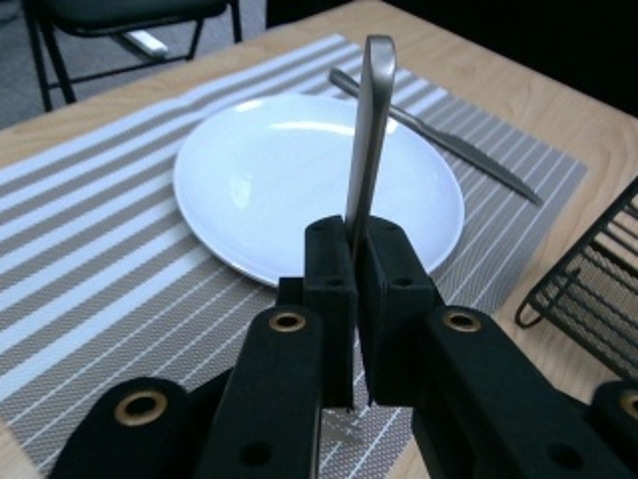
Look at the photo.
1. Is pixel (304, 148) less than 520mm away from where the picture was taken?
Yep
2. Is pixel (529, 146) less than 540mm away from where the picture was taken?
Yep
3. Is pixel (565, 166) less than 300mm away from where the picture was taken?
Nope
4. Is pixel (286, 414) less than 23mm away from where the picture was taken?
Nope
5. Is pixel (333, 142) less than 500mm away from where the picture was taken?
Yep
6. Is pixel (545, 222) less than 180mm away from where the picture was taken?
Nope
